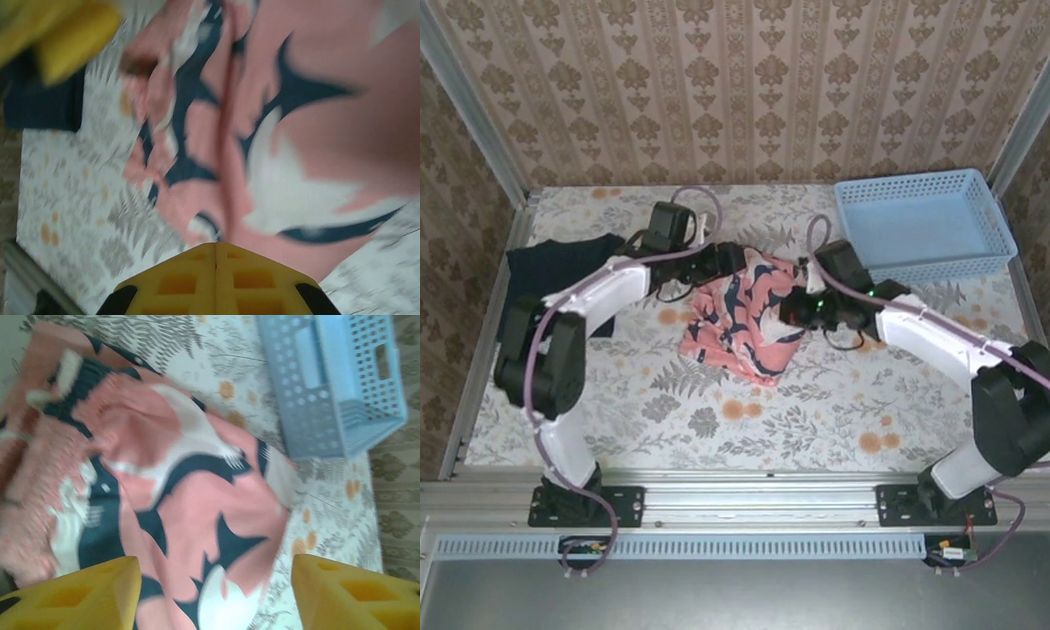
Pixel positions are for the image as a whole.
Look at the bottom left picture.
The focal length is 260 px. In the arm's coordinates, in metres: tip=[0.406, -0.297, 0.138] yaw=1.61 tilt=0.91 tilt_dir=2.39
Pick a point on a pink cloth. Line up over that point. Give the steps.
Pink cloth: at (197, 498)
Going straight down, the gripper lands at: (120, 543)
Gap right in the picture ≈ 0.048 m
Gap up in the picture ≈ 0.028 m
Picture right, in the arm's axes = (cos(yaw), sin(yaw)) = (cos(1.61), sin(1.61)) = (-0.039, 0.999)
Picture up, in the arm's axes = (-sin(yaw), cos(yaw)) = (-0.999, -0.039)
Move = gap right · picture right + gap up · picture up = 0.048 · (-0.039, 0.999) + 0.028 · (-0.999, -0.039) = (-0.030, 0.047) m
New position = tip + move = (0.406, -0.297) + (-0.030, 0.047) = (0.376, -0.250) m
Length of the move = √((-0.030)² + 0.047²) = 0.056 m
Lined up before moving (within 0.02 m)? 0.056 ≥ 0.02, so no
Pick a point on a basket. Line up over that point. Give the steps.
Basket: at (328, 413)
Going straight down, the gripper lands at: (120, 543)
Gap right in the picture ≈ 0.221 m
Gap up in the picture ≈ 0.127 m
Picture right, in the arm's axes = (cos(yaw), sin(yaw)) = (cos(1.61), sin(1.61)) = (-0.039, 0.999)
Picture up, in the arm's axes = (-sin(yaw), cos(yaw)) = (-0.999, -0.039)
Move = gap right · picture right + gap up · picture up = 0.221 · (-0.039, 0.999) + 0.127 · (-0.999, -0.039) = (-0.135, 0.216) m
New position = tip + move = (0.406, -0.297) + (-0.135, 0.216) = (0.271, -0.081) m
Length of the move = √((-0.135)² + 0.216²) = 0.255 m
Lined up before moving (within 0.02 m)? 0.255 ≥ 0.02, so no
